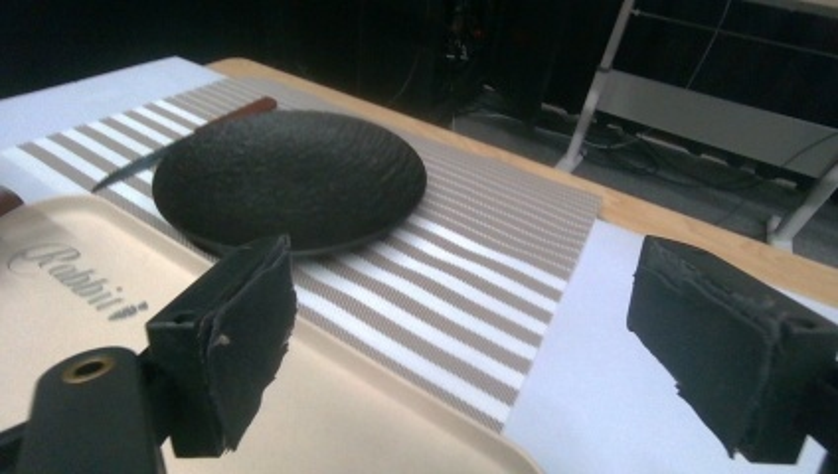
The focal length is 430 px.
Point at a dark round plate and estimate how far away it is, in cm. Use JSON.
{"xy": [307, 174], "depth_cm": 36.7}
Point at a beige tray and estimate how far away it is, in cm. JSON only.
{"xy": [346, 419], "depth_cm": 21.4}
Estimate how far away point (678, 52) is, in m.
1.58
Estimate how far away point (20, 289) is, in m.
0.25
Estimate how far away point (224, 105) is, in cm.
46.5
